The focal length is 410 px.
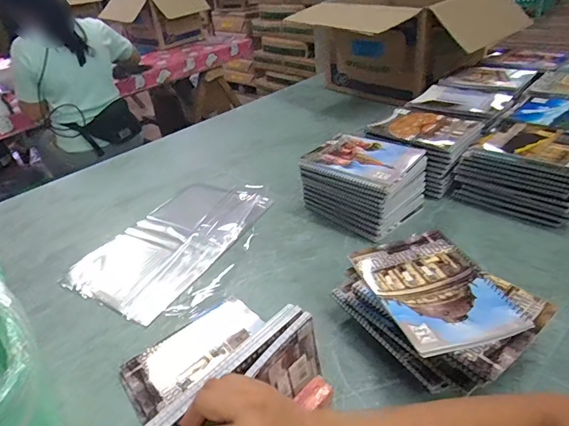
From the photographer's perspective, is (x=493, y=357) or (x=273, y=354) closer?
(x=273, y=354)

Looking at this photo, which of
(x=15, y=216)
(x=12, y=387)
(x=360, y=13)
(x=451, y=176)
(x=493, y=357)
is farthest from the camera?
(x=360, y=13)

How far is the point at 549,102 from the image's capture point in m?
0.988

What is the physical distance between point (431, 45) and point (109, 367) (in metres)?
1.172

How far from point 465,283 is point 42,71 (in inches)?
65.82

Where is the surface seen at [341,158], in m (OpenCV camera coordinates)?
(0.115, -0.111, 0.823)

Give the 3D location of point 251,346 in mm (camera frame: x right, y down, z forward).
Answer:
(-31, 125, 379)

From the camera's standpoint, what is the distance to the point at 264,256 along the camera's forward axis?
2.552 feet

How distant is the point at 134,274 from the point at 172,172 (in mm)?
395

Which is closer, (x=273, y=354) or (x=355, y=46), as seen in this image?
(x=273, y=354)

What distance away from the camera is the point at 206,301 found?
68.2 centimetres

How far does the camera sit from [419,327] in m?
0.482

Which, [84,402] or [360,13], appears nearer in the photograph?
[84,402]

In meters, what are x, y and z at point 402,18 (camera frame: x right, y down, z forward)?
(0.352, -0.580, 1.221)

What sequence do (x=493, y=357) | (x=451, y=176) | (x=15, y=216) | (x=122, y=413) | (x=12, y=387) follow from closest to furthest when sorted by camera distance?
(x=12, y=387)
(x=493, y=357)
(x=122, y=413)
(x=451, y=176)
(x=15, y=216)

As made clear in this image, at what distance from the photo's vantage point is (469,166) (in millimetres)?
836

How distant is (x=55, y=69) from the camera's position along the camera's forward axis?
5.138ft

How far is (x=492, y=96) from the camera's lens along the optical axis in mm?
1010

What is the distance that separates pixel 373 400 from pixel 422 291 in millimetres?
154

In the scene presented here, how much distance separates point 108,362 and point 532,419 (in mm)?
536

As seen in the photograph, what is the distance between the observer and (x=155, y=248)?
81.6cm

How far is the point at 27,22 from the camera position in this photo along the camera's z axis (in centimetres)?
155.0

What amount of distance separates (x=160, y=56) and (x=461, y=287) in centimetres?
246.7
